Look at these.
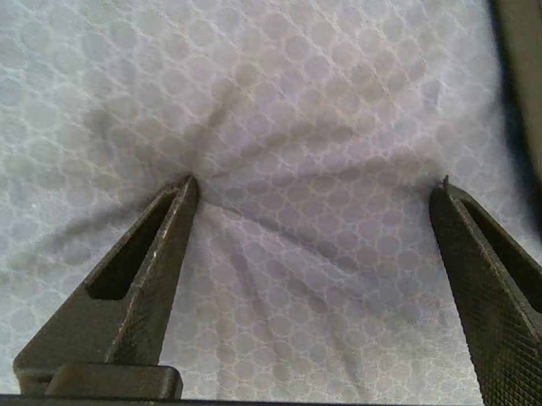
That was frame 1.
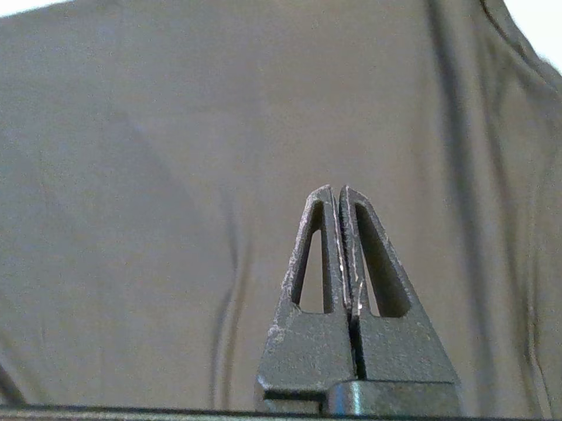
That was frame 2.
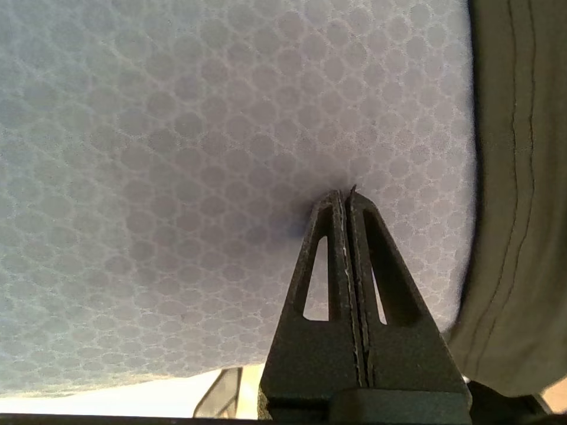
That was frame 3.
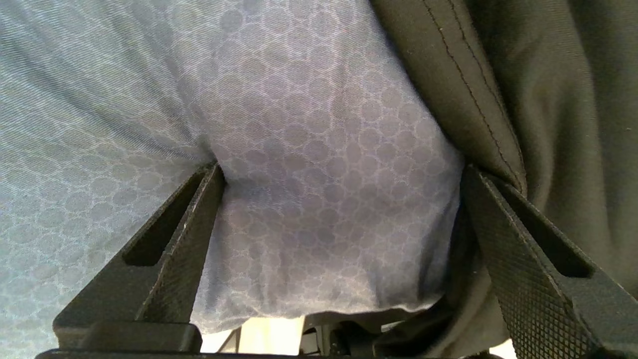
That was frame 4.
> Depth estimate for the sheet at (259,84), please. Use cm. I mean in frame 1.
12.3
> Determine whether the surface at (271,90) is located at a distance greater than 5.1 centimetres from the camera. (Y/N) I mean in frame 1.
Y
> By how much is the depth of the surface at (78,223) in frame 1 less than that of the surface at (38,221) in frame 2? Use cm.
20.5
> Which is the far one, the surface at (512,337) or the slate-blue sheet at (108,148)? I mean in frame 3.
surface at (512,337)
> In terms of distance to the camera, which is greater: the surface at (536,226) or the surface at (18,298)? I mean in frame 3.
surface at (536,226)
